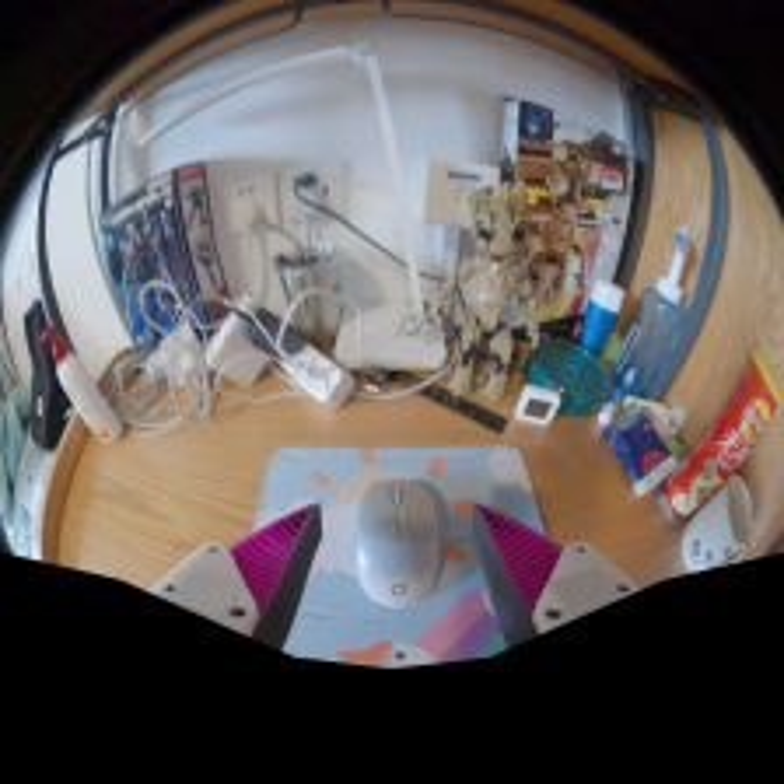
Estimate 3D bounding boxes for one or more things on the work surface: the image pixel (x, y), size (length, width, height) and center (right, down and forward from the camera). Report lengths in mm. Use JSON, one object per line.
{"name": "small white digital clock", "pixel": [537, 404], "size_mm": [48, 14, 43], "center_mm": [161, 17, 315]}
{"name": "white power strip", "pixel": [320, 376], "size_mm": [78, 39, 47], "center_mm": [-84, -12, 343]}

